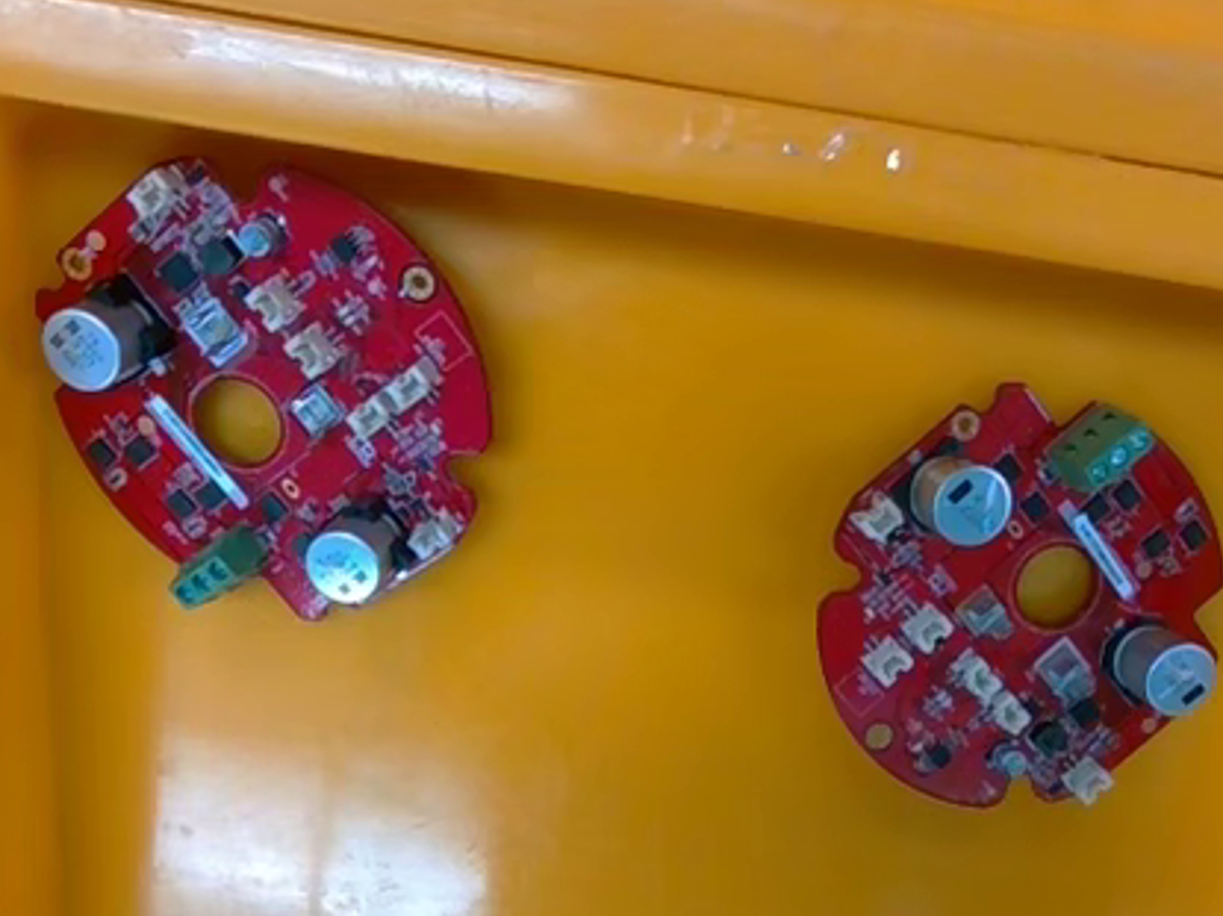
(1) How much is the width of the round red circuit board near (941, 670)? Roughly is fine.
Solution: Something like 0.09 meters.
